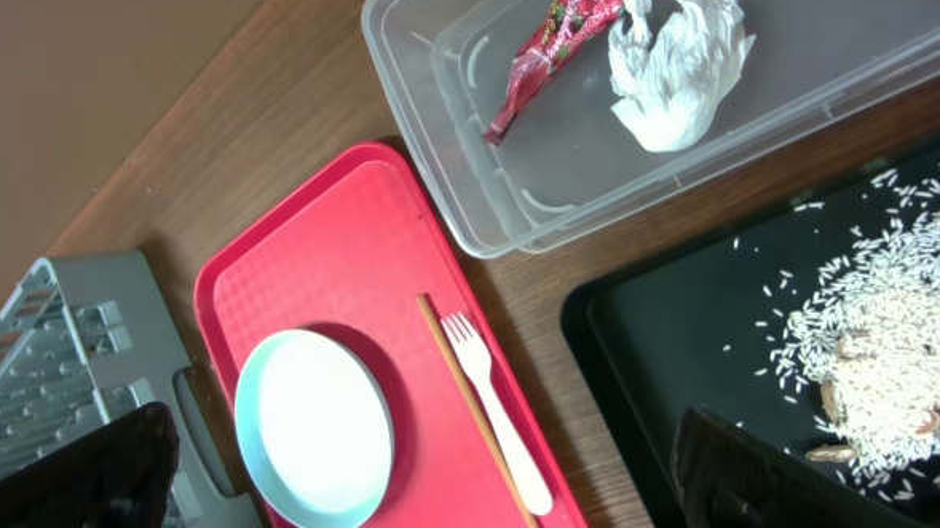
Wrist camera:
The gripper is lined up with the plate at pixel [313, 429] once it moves 11 centimetres left and 30 centimetres down.
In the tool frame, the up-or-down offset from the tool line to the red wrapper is 7 centimetres up.
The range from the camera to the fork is 41 centimetres.
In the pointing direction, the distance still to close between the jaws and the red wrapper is 31 centimetres.
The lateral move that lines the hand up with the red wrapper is 11 centimetres right.
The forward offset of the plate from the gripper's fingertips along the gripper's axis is 30 centimetres.
